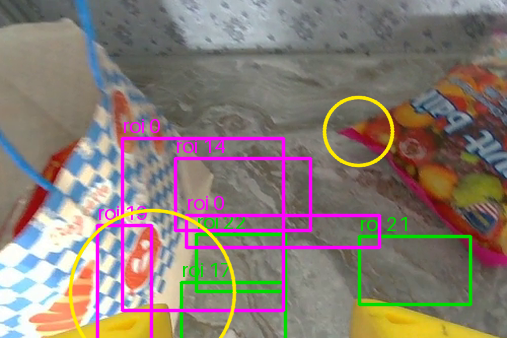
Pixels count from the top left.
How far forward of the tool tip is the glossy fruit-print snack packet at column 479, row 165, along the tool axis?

27.6 cm ahead.

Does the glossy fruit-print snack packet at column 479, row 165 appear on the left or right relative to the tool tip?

Confirmed: right.

